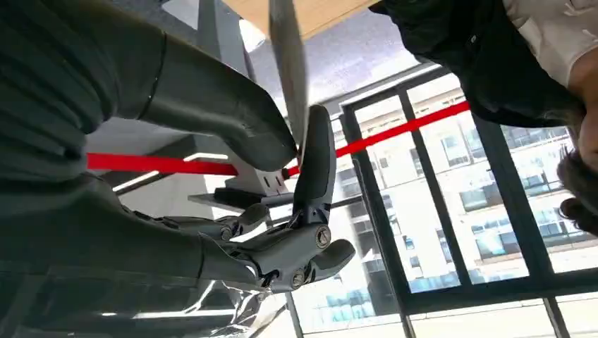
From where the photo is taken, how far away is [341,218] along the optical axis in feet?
11.476

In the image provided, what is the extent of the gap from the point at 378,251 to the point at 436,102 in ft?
5.686

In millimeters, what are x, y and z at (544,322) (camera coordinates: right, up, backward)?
(2335, -1448, -2880)

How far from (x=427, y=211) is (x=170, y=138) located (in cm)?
274.6

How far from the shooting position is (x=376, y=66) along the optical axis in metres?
2.798

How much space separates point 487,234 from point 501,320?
0.911 meters

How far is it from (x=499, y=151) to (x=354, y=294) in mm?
2101

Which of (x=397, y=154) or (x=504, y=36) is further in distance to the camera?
(x=397, y=154)

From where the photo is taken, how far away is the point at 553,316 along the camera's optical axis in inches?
110.76

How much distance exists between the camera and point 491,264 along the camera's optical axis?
2.880 meters

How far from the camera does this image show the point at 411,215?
10.489 ft

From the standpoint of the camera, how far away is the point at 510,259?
9.252ft

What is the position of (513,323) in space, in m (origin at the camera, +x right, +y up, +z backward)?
(2.108, -1.505, -2.975)

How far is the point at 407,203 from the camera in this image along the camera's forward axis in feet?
10.546

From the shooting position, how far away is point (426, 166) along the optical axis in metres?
3.128

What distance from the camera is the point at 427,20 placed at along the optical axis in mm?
544

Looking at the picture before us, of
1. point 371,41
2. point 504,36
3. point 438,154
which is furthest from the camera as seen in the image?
point 438,154

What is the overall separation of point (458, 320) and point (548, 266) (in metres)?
1.034

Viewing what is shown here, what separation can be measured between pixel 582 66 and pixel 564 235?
9.478 ft

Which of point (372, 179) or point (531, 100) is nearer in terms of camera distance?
point (531, 100)

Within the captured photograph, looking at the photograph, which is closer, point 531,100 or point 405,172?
point 531,100

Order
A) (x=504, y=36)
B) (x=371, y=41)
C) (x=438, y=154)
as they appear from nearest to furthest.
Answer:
(x=504, y=36) < (x=371, y=41) < (x=438, y=154)

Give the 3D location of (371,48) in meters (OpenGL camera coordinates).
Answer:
(0.574, 0.981, -2.417)
